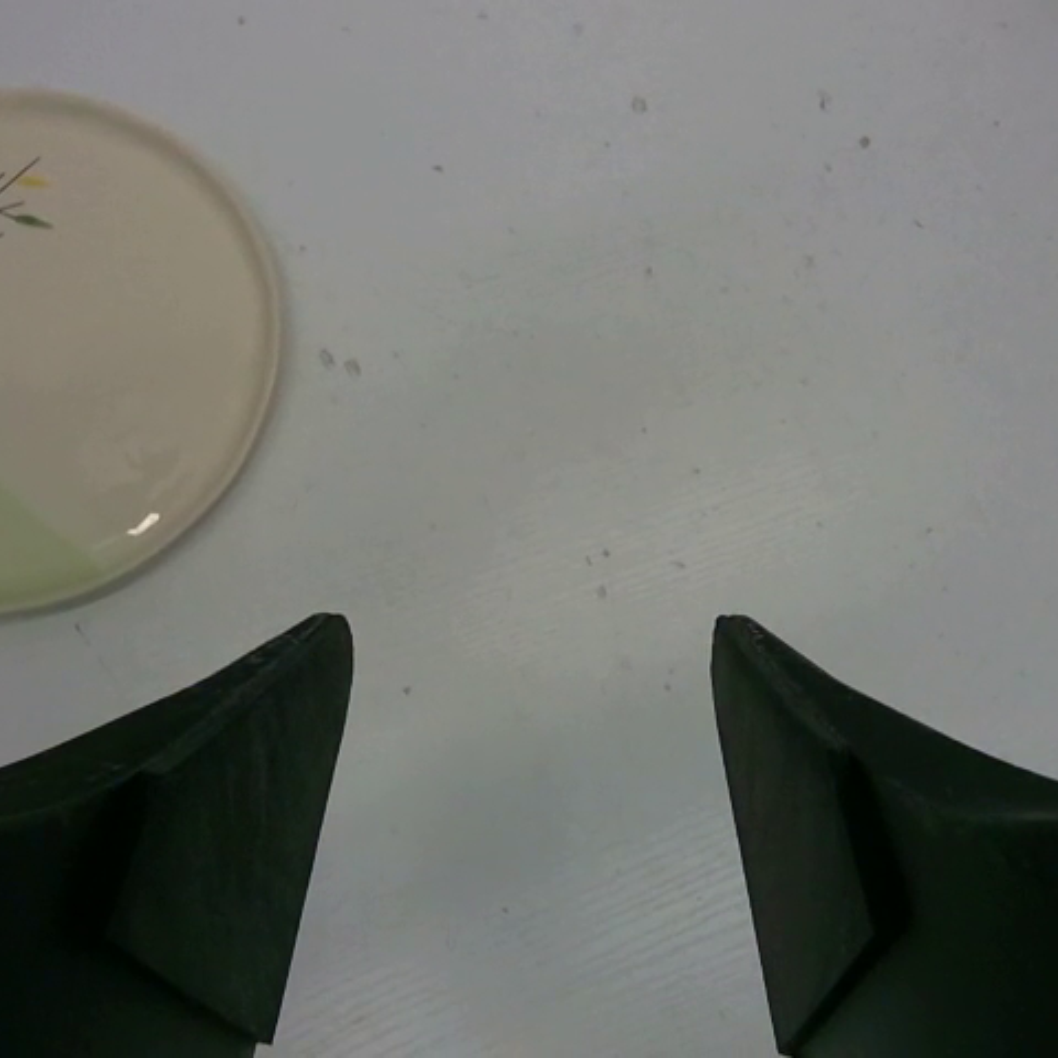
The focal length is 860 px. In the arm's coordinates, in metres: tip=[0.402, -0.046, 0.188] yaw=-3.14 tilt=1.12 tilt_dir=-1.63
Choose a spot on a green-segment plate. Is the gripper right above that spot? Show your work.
Green-segment plate: at (49, 353)
Spot straight below the gripper: (491, 697)
Offset right in the image ~ -0.174 m
Offset up in the image ~ 0.128 m
Image right, in the arm's axes = (cos(yaw), sin(yaw)) = (cos(-3.14), sin(-3.14)) = (-1.000, -0.002)
Image up, in the arm's axes = (-sin(yaw), cos(yaw)) = (0.002, -1.000)
Move = offset right * image right + offset up * image up = -0.174 * (-1.000, -0.002) + 0.128 * (0.002, -1.000) = (0.174, -0.128) m
New position = tip + move = (0.402, -0.046) + (0.174, -0.128) = (0.576, -0.174) m
Length of the move = sqrt(0.174**2 + (-0.128)**2) = 0.216 m
Lined up (within 0.02 m)? 0.216 >= 0.02, so no
